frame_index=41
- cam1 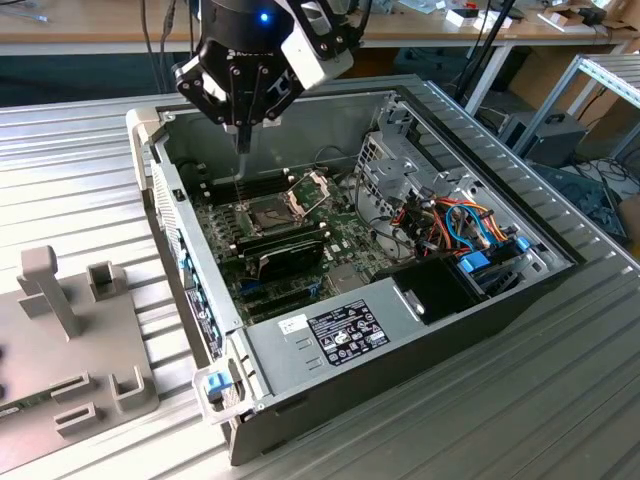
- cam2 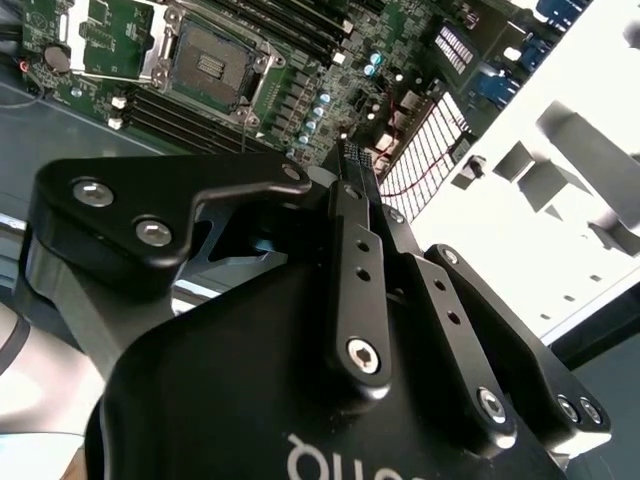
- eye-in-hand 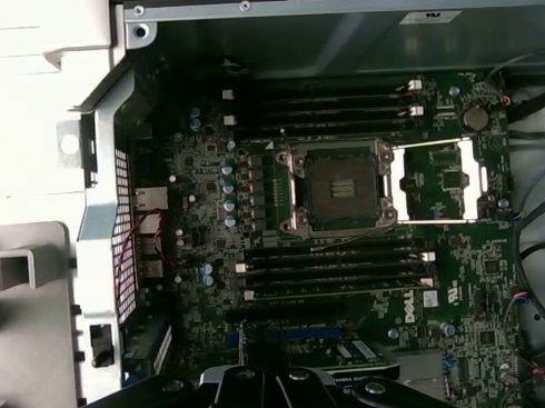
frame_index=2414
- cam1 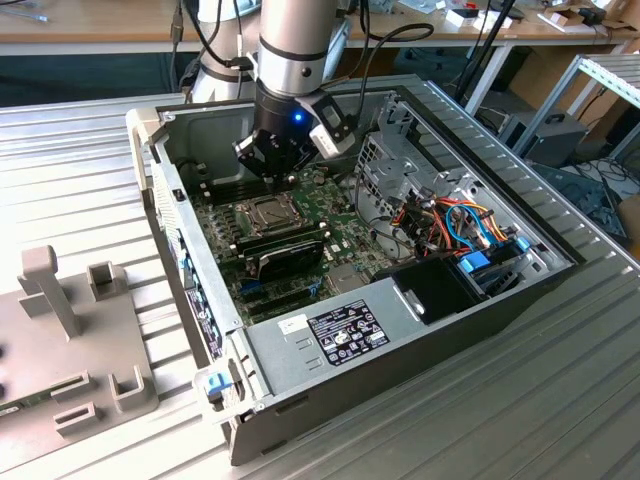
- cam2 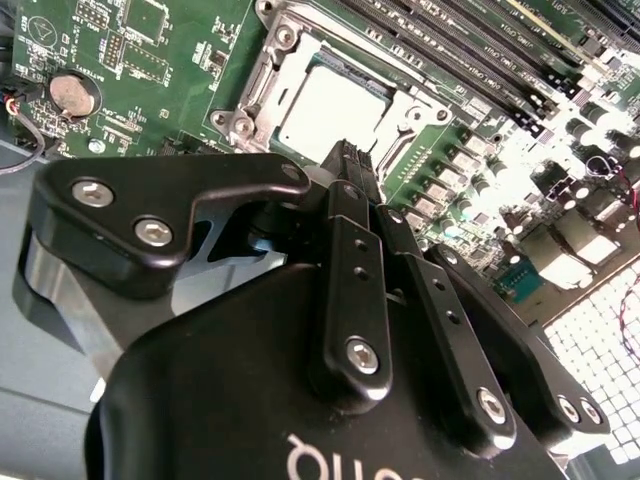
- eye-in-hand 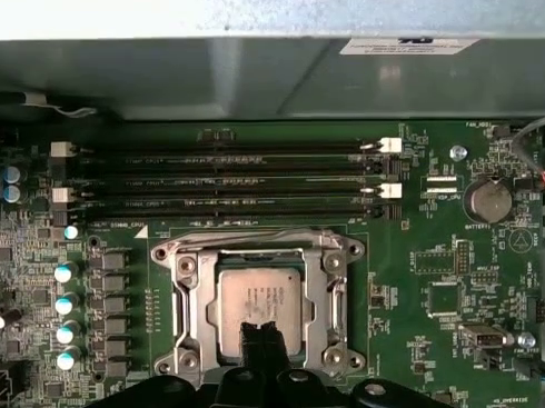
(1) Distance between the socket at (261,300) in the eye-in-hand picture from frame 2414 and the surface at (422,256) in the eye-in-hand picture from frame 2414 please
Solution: Close to 8.4 cm.
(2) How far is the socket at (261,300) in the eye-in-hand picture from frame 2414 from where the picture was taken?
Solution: That's 21.1 cm.
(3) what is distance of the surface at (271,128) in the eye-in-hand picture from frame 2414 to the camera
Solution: Its depth is about 21.6 cm.
